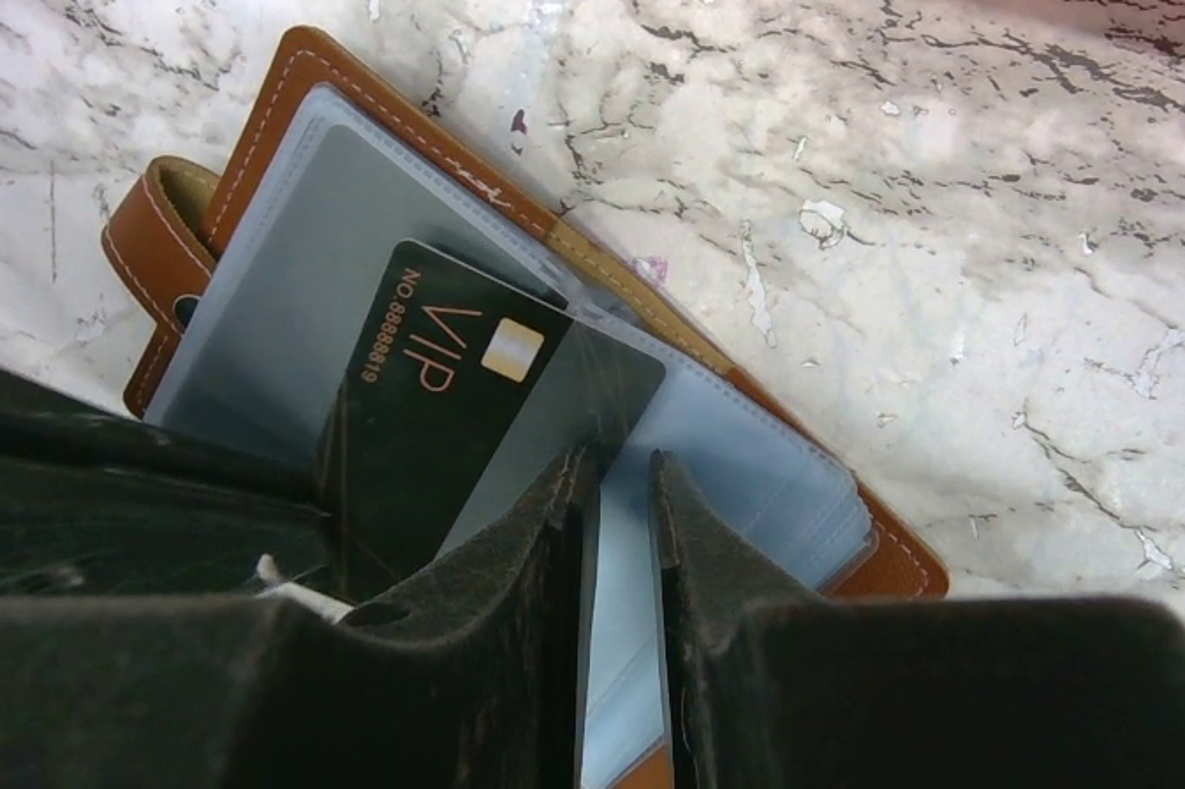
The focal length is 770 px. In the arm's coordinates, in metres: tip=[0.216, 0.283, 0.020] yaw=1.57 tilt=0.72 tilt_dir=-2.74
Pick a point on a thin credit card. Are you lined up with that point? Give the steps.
Thin credit card: at (492, 384)
Going straight down, the gripper lands at: (621, 467)
Gap right in the picture: about -0.023 m
Gap up in the picture: about 0.017 m
Picture right, in the arm's axes = (cos(yaw), sin(yaw)) = (cos(1.57), sin(1.57)) = (0.001, 1.000)
Picture up, in the arm's axes = (-sin(yaw), cos(yaw)) = (-1.000, 0.001)
Move = gap right * picture right + gap up * picture up = -0.023 * (0.001, 1.000) + 0.017 * (-1.000, 0.001) = (-0.017, -0.023) m
New position = tip + move = (0.216, 0.283) + (-0.017, -0.023) = (0.199, 0.260) m
Length of the move = sqrt((-0.017)^2 + (-0.023)^2) = 0.029 m
Lined up (within 0.02 m)? 0.029 >= 0.02, so no
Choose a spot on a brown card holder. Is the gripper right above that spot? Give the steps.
Brown card holder: at (175, 217)
Going straight down, the gripper lands at: (621, 467)
Gap right in the picture: about -0.087 m
Gap up in the picture: about 0.049 m
Picture right, in the arm's axes = (cos(yaw), sin(yaw)) = (cos(1.57), sin(1.57)) = (0.001, 1.000)
Picture up, in the arm's axes = (-sin(yaw), cos(yaw)) = (-1.000, 0.001)
Move = gap right * picture right + gap up * picture up = -0.087 * (0.001, 1.000) + 0.049 * (-1.000, 0.001) = (-0.049, -0.087) m
New position = tip + move = (0.216, 0.283) + (-0.049, -0.087) = (0.167, 0.196) m
Length of the move = sqrt((-0.049)^2 + (-0.087)^2) = 0.100 m
Lined up (within 0.02 m)? 0.100 >= 0.02, so no
